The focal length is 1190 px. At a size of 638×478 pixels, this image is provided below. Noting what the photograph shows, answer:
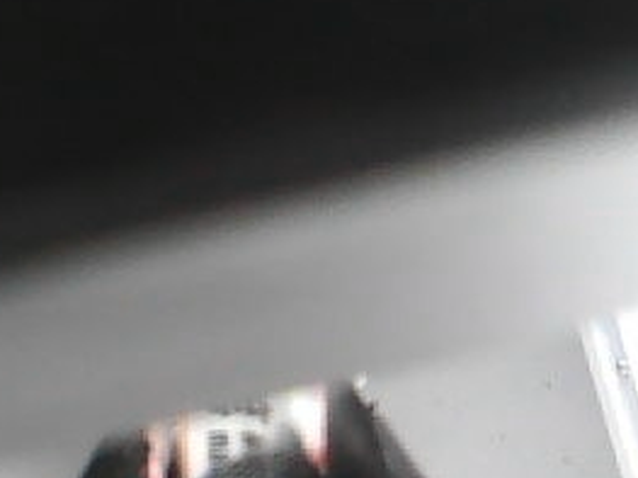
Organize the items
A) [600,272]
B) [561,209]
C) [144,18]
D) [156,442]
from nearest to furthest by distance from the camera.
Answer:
[156,442] → [144,18] → [561,209] → [600,272]

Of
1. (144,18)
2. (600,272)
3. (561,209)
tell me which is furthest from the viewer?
(600,272)

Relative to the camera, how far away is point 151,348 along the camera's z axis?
0.159 m

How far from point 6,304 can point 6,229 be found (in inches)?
0.43

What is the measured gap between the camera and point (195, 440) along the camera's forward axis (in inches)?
4.38

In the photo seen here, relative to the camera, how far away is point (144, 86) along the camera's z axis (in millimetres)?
138

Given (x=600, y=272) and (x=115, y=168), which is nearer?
(x=115, y=168)

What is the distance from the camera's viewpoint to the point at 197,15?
0.453 ft

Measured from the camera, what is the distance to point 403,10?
14.0 cm

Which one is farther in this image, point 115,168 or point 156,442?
point 115,168

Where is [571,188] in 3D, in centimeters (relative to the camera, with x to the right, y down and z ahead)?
(3.3, -0.7, 16.0)

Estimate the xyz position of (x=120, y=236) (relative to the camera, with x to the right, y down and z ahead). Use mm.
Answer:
(-24, 0, 143)

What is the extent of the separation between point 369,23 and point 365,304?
0.044m

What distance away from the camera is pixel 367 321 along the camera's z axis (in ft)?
0.561

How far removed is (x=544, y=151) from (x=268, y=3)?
0.134 ft

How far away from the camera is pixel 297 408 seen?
0.119 meters

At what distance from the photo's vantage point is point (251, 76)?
13.9 centimetres

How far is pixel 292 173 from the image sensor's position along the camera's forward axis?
0.469 feet

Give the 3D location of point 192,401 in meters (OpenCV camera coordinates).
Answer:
(-0.018, 0.024, 0.174)

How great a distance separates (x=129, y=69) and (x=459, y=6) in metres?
0.039

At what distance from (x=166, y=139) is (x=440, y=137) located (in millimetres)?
33

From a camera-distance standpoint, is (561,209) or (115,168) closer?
(115,168)
